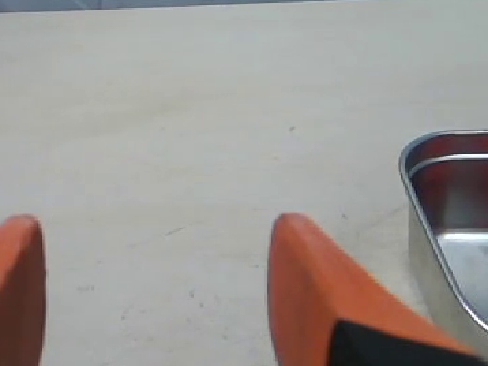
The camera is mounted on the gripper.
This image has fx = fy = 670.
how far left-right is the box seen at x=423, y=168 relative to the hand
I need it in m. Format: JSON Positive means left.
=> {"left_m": -0.148}
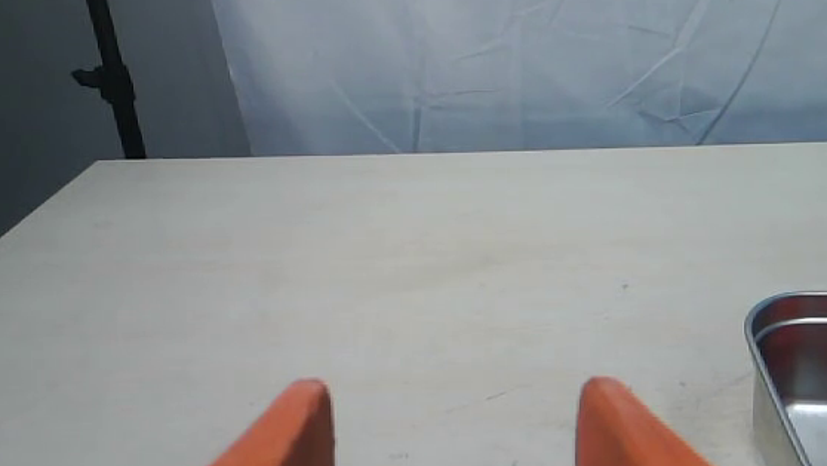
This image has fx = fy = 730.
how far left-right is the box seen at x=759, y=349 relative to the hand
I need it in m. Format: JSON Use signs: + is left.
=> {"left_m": -0.153}
